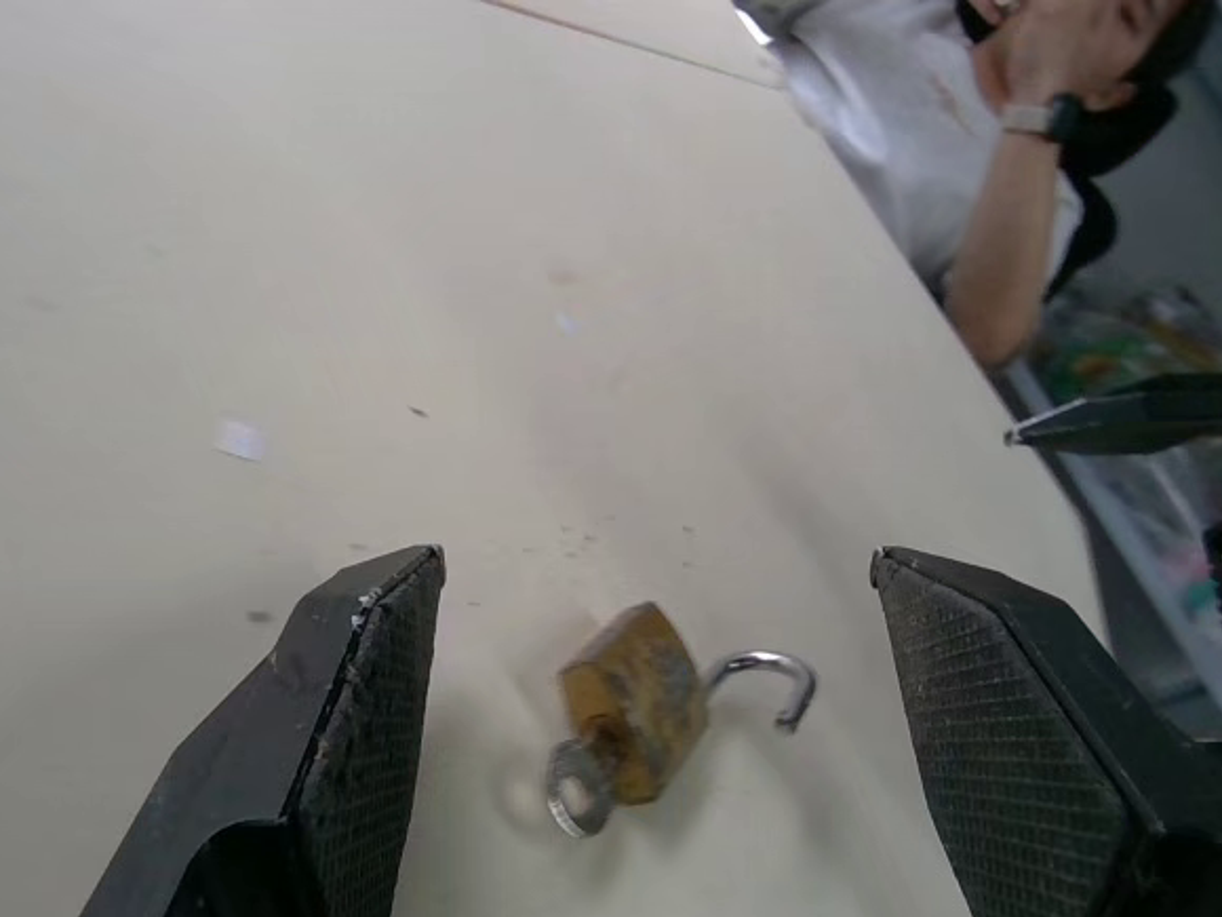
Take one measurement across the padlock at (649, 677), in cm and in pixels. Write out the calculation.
Physical size: about 2.4 cm
Opposite edges: (618, 616), (688, 753)
Apparent size = sqrt((688 - 618)^2 + (753 - 616)^2) = 154 px
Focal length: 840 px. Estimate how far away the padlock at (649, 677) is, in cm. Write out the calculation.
Depth = focal length * physical size / apparent size = 840 * 2.4 / 154 = 13.1 cm
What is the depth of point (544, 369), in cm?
17.6
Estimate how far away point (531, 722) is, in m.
0.122
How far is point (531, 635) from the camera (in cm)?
13.2
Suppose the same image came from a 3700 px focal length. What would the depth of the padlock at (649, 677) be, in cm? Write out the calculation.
Depth = focal length * physical size / apparent size = 3700 * 2.4 / 154 = 57.7 cm
